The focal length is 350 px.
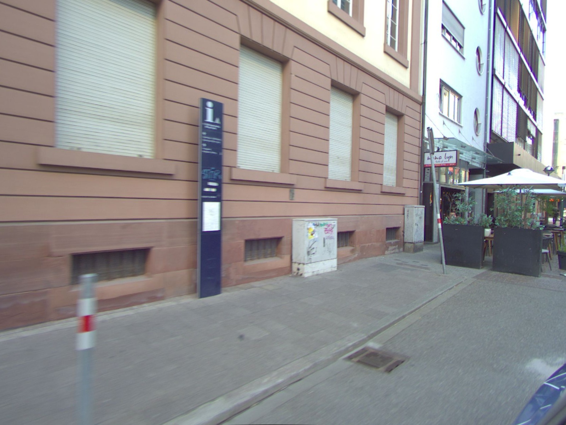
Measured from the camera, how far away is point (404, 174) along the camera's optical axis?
11.0m

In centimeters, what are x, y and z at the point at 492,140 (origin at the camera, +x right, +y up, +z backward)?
(1152, 385, -1965)

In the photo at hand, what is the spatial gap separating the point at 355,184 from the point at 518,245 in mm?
3775

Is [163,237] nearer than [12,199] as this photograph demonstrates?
No

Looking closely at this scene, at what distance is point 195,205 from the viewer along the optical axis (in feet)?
17.4

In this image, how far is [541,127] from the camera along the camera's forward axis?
30.8 m

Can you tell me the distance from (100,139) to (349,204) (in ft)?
18.9

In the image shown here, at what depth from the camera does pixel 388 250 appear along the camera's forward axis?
1017cm

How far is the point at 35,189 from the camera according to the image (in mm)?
3758

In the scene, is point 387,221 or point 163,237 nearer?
point 163,237

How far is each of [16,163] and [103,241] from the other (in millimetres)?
1218

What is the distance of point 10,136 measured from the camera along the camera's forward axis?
11.7 ft

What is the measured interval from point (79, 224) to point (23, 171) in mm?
785

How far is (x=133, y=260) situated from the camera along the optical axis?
4.78m

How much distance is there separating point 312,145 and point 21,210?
5204mm

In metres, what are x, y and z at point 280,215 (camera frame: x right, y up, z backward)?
(-0.05, -0.05, -6.79)

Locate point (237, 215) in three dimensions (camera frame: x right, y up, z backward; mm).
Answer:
(-782, -43, -5941)

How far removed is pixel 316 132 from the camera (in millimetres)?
7465

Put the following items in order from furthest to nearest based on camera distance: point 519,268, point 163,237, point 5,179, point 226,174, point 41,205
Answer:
point 519,268 → point 226,174 → point 163,237 → point 41,205 → point 5,179

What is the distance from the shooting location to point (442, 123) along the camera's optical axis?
13366mm

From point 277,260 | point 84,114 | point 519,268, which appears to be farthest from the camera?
point 519,268

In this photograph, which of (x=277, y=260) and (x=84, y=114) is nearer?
(x=84, y=114)

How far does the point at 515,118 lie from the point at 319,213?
20892 mm
